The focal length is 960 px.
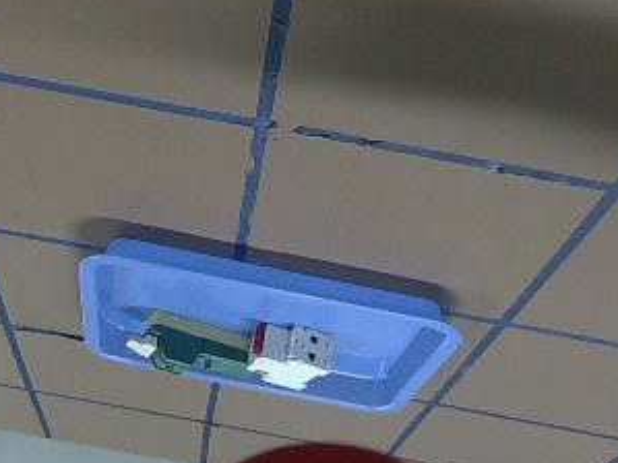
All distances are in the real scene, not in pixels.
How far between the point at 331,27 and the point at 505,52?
97 mm

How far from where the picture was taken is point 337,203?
2.325 ft

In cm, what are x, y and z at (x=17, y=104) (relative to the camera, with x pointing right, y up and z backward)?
(-20.0, 8.7, -64.6)

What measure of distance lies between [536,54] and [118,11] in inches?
9.33

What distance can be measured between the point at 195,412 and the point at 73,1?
0.767m

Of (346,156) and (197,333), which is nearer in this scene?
(346,156)

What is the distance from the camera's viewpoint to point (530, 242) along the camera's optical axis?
72.6cm

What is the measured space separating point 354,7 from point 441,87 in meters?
0.084

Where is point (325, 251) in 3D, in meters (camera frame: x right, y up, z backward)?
(0.013, -0.016, -0.778)

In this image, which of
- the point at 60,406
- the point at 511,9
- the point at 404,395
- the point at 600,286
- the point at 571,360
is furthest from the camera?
the point at 60,406

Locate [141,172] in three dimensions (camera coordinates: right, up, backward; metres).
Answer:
(-0.124, 0.044, -0.705)

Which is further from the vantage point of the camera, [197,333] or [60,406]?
[60,406]

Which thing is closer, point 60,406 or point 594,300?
point 594,300

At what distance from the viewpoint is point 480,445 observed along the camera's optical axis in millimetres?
1177

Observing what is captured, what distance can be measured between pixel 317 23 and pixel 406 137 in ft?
0.386

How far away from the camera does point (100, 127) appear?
0.658m

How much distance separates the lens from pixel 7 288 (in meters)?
0.941

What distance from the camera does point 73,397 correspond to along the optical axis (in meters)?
1.239

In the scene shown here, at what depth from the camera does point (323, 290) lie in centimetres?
81.6

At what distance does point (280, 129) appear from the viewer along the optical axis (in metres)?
0.633

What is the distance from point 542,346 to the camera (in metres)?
0.890

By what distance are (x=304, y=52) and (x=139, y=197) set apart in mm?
235

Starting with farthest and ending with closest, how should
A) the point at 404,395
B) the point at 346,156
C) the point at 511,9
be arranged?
the point at 404,395
the point at 346,156
the point at 511,9
